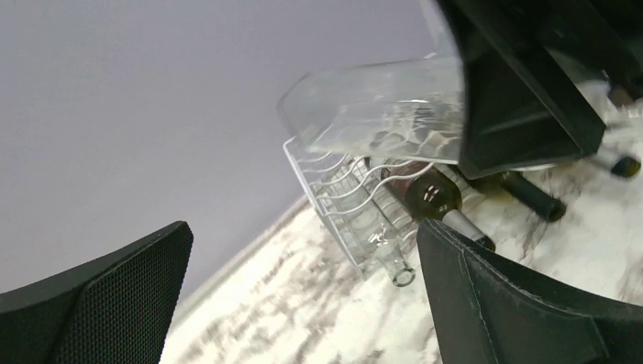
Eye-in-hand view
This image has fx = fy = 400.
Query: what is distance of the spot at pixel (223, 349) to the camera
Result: 57.3 cm.
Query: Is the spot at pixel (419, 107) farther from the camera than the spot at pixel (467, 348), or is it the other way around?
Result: The spot at pixel (419, 107).
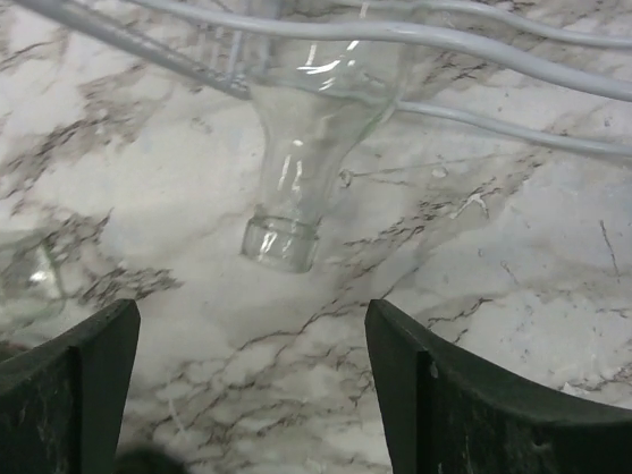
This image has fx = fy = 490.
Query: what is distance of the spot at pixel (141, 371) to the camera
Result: 26.7 cm.
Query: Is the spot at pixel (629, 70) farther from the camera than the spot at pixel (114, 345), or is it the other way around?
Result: The spot at pixel (629, 70).
